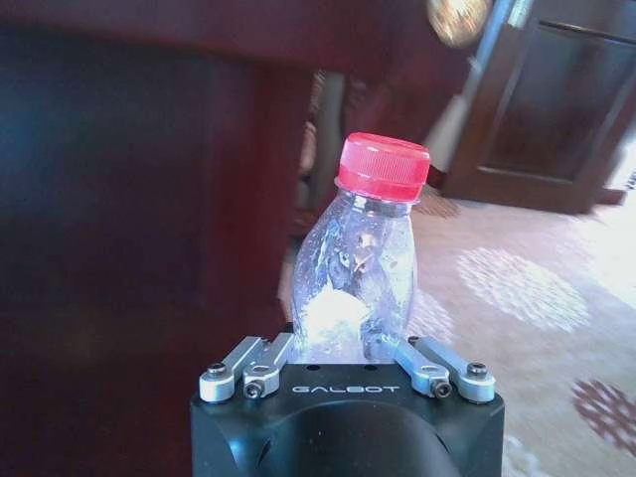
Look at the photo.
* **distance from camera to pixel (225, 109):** 66.8 cm
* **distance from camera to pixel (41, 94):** 55.0 cm
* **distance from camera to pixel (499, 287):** 124.9 cm
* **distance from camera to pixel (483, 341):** 103.1 cm
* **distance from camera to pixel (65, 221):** 70.5 cm
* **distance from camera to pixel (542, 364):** 99.9 cm
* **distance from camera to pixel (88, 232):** 72.8 cm
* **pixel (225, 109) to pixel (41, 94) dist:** 26.5 cm
